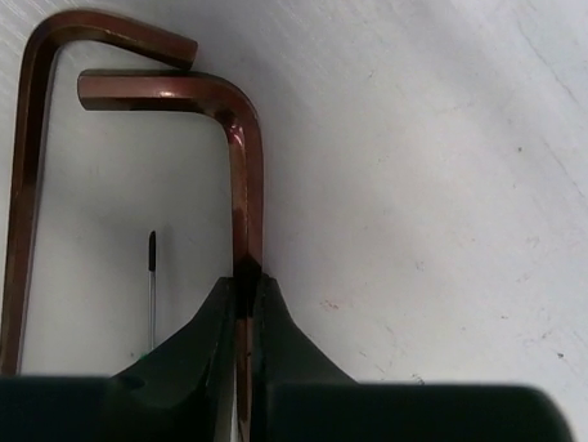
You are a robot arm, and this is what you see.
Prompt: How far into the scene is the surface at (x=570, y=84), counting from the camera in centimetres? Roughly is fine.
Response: 12 cm.

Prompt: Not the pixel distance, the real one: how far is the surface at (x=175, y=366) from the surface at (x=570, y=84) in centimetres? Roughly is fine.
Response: 11 cm.

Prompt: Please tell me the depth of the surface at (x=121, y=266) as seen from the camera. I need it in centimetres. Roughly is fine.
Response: 14 cm.

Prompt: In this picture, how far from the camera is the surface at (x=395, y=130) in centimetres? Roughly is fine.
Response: 12 cm.

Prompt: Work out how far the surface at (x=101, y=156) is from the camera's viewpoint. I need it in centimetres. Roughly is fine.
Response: 12 cm.

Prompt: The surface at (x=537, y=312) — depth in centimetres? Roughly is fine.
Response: 16 cm.

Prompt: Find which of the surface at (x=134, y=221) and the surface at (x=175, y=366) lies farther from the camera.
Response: The surface at (x=134, y=221).

